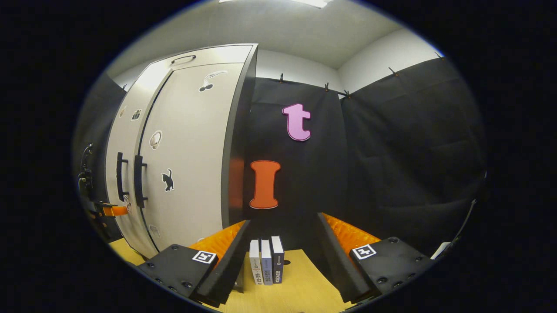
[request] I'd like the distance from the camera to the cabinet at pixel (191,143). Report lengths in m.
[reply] 0.258
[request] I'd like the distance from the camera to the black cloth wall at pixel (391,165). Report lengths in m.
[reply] 0.556
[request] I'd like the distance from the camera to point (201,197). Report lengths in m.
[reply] 0.252
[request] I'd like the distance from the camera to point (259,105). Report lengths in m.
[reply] 0.805
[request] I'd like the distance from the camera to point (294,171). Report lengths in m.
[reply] 0.764
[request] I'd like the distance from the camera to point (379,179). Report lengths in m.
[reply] 0.613
